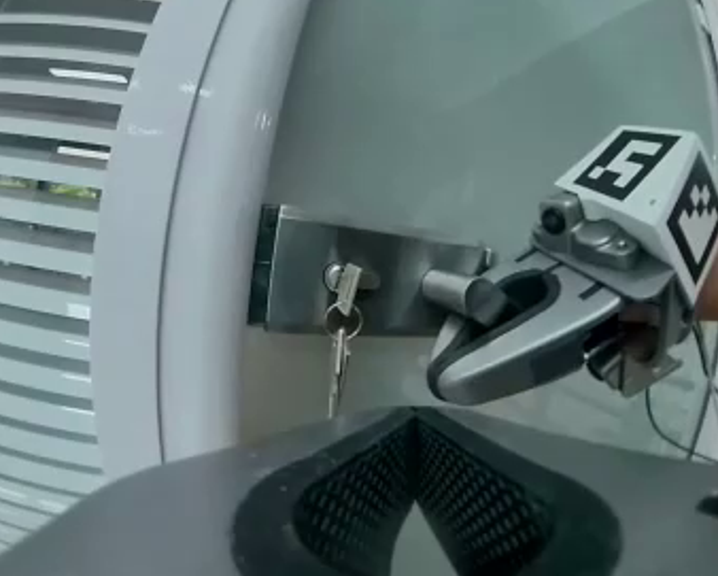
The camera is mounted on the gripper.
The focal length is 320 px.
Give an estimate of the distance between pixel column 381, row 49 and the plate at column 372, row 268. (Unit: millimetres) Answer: About 165 mm.
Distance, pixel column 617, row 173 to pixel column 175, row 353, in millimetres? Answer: About 240 mm.
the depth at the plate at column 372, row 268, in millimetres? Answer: About 190 mm.
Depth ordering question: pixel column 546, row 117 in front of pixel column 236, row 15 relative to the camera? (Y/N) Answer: N.
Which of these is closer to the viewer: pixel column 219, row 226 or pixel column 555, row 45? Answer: Pixel column 219, row 226.
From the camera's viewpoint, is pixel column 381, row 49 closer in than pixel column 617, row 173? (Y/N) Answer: N.
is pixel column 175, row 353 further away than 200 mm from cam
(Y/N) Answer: N.
